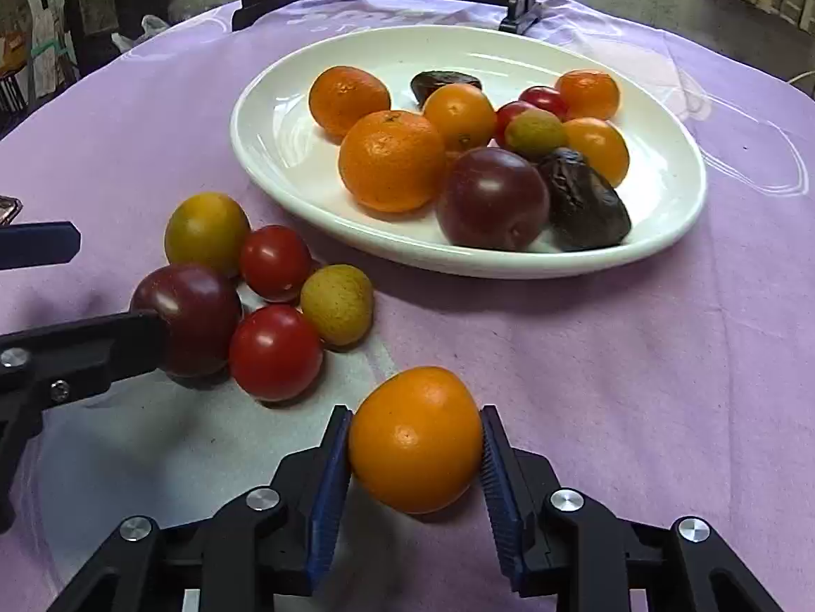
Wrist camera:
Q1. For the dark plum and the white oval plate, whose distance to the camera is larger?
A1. white oval plate

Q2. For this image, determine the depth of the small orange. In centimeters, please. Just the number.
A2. 9.7

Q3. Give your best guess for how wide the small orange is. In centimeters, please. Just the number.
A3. 3.3

